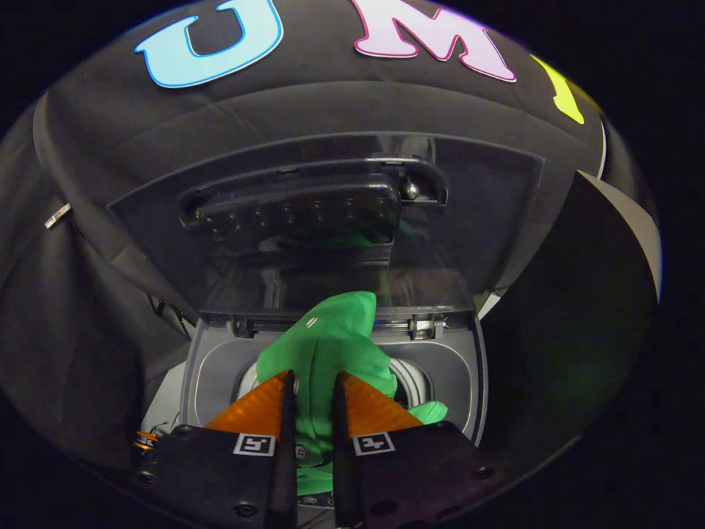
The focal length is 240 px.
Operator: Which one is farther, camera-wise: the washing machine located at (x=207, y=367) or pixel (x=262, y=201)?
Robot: washing machine located at (x=207, y=367)
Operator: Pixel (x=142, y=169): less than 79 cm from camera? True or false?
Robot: true
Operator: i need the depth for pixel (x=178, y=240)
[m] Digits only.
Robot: 0.178
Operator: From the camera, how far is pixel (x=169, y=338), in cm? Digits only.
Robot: 85.8
